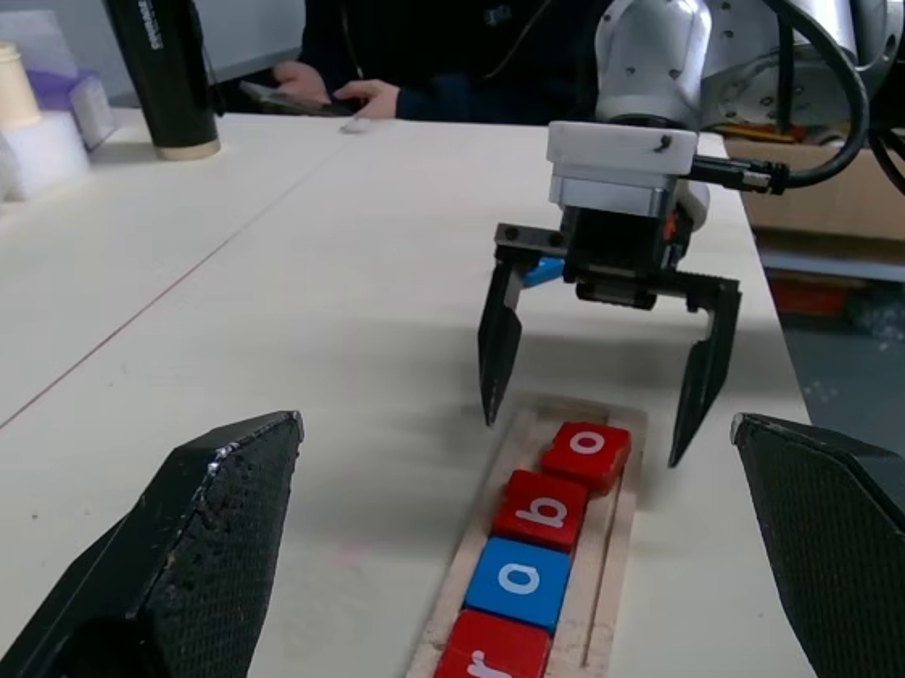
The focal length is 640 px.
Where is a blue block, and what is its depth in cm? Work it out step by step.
Location: (519, 580)
Opposite edges: (477, 568), (562, 594)
Size in pixels = sqrt((562 - 477)^2 + (594 - 568)^2) = 89 px
Physical size: about 3.2 cm
Depth = focal length * physical size / size in pixels = 640 * 3.2 / 89 = 23.0 cm
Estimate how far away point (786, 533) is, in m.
0.09
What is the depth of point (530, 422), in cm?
31.1
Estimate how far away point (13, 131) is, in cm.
57.1
